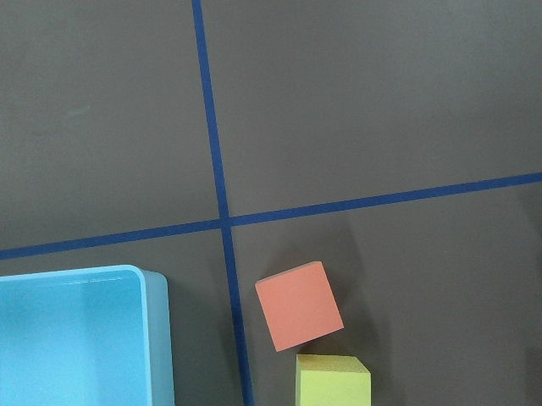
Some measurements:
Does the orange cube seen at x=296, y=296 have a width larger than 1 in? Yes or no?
Yes
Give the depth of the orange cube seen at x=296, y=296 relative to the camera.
13.7 in
